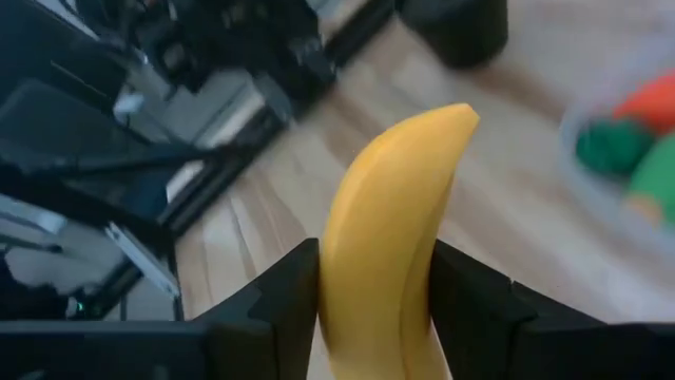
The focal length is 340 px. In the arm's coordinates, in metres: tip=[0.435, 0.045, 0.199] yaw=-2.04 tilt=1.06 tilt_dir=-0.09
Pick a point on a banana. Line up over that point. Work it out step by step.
Banana: pixel (390, 201)
Spot straight below the gripper: (371, 250)
Offset right in the picture: about 0.017 m
Offset up in the picture: about 0.001 m
Picture right, in the arm's axes = (cos(yaw), sin(yaw)) = (cos(-2.04), sin(-2.04)) = (-0.452, -0.892)
Picture up, in the arm's axes = (-sin(yaw), cos(yaw)) = (0.892, -0.452)
Move = offset right * picture right + offset up * picture up = 0.017 * (-0.452, -0.892) + 0.001 * (0.892, -0.452) = (-0.007, -0.016) m
Goal = tip + move = (0.435, 0.045) + (-0.007, -0.016) = (0.428, 0.029) m
Distance to move = sqrt((-0.007)^2 + (-0.016)^2) = 0.017 m
Lined up already (within 0.02 m)? 0.017 < 0.02, so yes
